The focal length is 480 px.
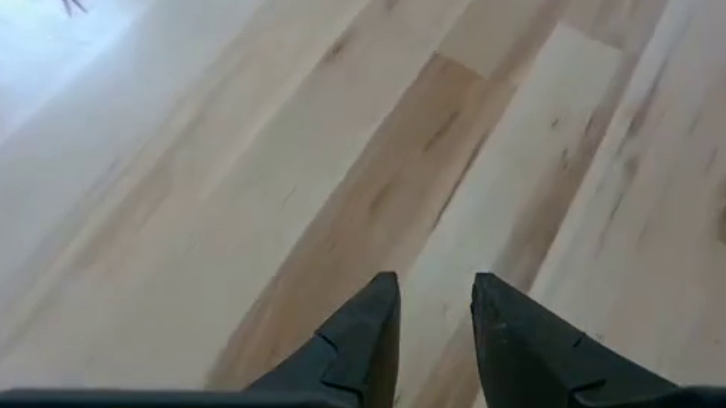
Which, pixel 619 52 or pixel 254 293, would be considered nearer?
pixel 254 293

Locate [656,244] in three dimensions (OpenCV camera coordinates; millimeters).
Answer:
(120, 16, 187)

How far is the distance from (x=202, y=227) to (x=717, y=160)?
0.733ft

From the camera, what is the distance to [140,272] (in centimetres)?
19.1

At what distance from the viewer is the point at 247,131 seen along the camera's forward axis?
8.50 inches

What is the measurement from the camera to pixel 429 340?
176mm

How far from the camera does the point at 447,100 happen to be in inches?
8.62

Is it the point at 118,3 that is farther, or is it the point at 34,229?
the point at 118,3

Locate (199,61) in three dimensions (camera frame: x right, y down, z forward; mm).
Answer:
(-76, -67, 233)

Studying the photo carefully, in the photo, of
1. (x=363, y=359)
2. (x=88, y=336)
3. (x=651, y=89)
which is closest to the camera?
(x=363, y=359)

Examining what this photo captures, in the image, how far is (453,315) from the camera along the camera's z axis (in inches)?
7.06

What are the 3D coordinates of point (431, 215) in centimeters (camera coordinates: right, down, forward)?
(2.8, 0.5, 19.6)

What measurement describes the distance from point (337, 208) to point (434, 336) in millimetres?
64

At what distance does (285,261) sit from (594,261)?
0.123m

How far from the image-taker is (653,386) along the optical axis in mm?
57

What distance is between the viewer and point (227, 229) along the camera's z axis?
0.648ft

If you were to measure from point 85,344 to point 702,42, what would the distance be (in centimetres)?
30.5

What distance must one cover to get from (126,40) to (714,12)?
295 millimetres

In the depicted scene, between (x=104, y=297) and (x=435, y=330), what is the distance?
0.126m

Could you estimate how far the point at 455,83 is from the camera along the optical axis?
22.2 cm

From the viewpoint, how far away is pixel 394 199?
0.200m

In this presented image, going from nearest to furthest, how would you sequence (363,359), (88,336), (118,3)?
(363,359), (88,336), (118,3)

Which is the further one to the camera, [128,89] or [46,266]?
[128,89]
